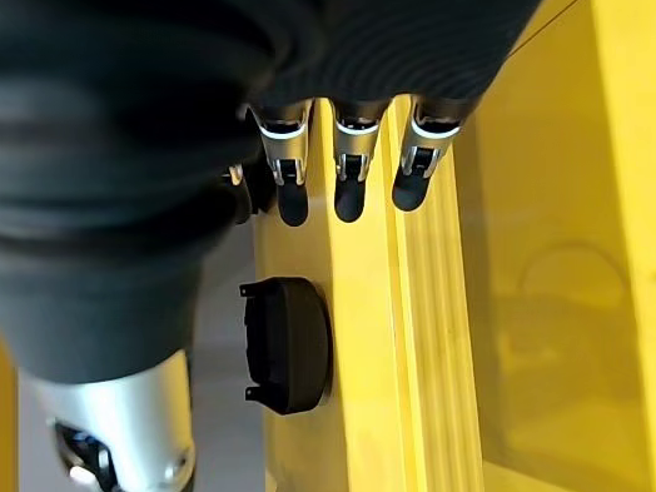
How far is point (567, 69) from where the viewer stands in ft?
1.56

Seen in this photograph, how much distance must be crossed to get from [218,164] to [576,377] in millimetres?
504

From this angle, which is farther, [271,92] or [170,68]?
[271,92]

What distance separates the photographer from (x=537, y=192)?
493mm

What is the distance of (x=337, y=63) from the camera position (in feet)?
0.23

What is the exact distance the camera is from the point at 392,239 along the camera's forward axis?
0.717 feet

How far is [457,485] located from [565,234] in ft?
1.18

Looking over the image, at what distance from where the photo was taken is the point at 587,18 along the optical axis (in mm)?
462

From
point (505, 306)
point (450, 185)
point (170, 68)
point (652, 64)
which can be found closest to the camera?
point (170, 68)

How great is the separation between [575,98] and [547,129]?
4.1 cm

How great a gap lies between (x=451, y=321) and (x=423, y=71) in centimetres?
16.4

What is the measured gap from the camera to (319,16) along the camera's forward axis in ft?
0.19

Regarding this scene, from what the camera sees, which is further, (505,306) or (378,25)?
(505,306)

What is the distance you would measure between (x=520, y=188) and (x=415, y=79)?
495mm

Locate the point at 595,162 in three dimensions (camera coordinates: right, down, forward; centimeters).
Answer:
(28.9, -9.0, 43.8)

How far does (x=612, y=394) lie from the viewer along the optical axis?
400 millimetres

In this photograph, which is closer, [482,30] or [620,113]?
[482,30]

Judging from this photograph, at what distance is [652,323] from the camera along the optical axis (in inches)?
14.81

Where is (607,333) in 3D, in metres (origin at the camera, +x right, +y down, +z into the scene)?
(0.297, 0.093, 0.410)

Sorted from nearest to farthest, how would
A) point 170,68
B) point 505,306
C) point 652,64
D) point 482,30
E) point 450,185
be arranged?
point 170,68, point 482,30, point 450,185, point 652,64, point 505,306

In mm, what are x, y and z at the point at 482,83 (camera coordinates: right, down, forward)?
(31, -33, 84)

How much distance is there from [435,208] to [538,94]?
14.96 inches

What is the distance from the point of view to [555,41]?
493 mm
